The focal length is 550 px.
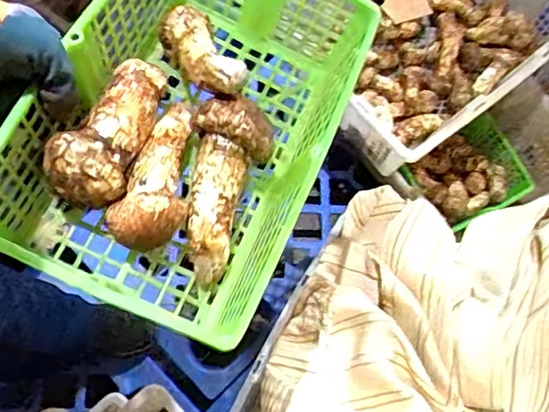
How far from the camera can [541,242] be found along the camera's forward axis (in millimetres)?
905

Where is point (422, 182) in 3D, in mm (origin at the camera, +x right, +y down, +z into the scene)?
(293, -47, 1084)

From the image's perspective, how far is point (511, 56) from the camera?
1.005m

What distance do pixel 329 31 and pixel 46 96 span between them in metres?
0.281

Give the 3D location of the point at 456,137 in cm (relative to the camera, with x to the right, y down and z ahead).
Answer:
(38.0, -14.3, 114.6)

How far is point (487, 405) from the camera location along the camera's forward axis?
2.566 ft

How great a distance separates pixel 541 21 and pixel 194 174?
2.877ft

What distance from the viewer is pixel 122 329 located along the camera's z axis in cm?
99.9

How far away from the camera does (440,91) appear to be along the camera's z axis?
3.324ft

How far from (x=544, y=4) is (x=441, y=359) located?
0.690 meters

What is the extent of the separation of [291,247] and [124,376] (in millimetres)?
404

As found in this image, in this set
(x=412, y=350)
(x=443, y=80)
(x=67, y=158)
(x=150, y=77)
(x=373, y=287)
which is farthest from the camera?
(x=443, y=80)

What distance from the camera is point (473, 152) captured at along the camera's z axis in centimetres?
112.2

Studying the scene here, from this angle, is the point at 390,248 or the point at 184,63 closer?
the point at 184,63

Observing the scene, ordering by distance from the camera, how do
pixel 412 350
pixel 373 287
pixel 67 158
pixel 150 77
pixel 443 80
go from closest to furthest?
pixel 67 158 → pixel 150 77 → pixel 412 350 → pixel 373 287 → pixel 443 80

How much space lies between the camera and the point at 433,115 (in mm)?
1004

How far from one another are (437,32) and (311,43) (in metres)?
0.560

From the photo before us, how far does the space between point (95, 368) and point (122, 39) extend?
0.685m

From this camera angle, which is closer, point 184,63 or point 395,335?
point 184,63

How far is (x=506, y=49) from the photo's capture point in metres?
1.012

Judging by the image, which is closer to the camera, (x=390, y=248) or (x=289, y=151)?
(x=289, y=151)

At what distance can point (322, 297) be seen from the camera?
0.887 meters

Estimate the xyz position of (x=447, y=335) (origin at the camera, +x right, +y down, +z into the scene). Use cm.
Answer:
(25.2, 18.9, 79.9)
